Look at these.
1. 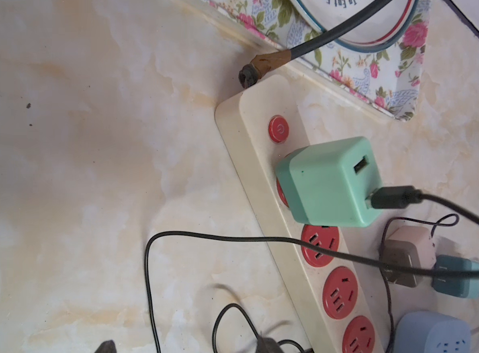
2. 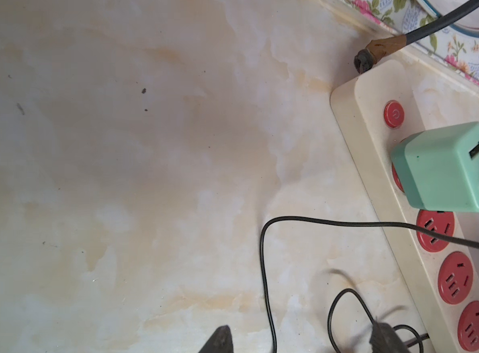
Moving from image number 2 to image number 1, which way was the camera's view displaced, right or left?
right
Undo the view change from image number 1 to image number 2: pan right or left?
right
